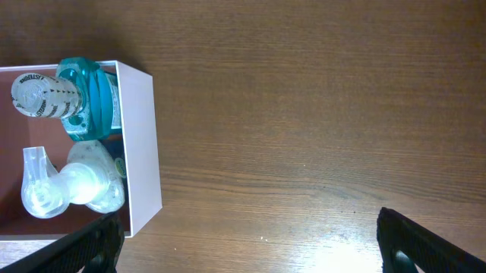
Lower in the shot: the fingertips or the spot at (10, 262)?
the spot at (10, 262)
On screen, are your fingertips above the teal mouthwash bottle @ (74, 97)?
no
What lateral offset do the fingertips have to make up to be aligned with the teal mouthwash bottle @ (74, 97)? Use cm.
left 13.7 centimetres
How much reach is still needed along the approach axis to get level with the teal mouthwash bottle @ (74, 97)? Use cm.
~12.2 centimetres
